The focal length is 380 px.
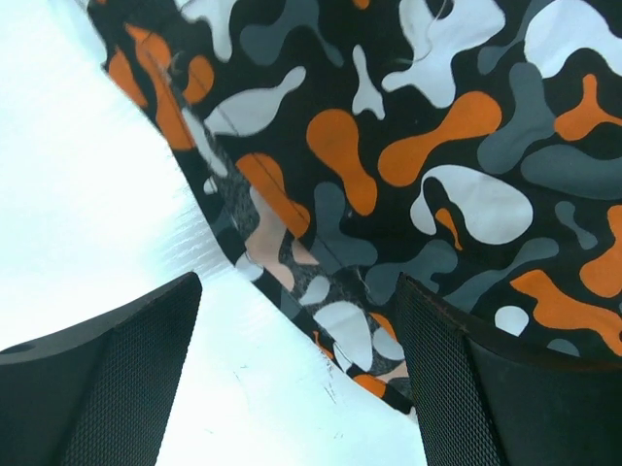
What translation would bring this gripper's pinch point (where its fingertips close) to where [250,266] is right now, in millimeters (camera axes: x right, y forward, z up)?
(-25, 46, 1)

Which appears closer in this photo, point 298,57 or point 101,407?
point 101,407

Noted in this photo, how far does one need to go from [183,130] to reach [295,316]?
11.1 centimetres

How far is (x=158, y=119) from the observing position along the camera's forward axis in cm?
16.4

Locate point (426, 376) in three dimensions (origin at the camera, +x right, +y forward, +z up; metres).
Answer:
(0.032, 0.106, -0.039)

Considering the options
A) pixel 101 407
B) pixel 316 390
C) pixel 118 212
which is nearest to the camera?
pixel 101 407

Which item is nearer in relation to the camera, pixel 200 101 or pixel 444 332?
pixel 444 332

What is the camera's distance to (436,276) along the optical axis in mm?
187

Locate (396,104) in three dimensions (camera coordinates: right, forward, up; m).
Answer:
(0.036, 0.161, 0.056)

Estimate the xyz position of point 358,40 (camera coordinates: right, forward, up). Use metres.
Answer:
(0.019, 0.153, 0.079)

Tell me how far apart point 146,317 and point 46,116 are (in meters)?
0.121

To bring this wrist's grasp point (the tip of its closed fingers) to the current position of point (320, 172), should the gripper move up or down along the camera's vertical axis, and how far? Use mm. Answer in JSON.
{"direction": "up", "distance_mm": 46}

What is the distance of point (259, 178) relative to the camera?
175 mm

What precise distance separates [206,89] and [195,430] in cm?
20.8

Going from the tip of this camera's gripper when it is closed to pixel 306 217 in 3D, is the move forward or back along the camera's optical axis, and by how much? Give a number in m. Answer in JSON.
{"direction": "forward", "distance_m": 0.032}

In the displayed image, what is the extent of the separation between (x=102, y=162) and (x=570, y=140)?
0.208 metres

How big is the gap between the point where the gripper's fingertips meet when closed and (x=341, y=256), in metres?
0.046

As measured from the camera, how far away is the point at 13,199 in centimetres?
17.7

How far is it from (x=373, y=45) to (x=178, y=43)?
79mm

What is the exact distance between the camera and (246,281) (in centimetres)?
20.5

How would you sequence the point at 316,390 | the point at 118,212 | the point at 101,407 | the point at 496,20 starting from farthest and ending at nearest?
the point at 316,390, the point at 118,212, the point at 496,20, the point at 101,407

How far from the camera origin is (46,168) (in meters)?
0.173

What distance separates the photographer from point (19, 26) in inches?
5.93

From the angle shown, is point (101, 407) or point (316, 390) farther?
point (316, 390)

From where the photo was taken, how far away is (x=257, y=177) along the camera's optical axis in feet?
0.573

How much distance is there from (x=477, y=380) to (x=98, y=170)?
175 mm

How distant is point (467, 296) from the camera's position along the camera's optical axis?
0.189 metres
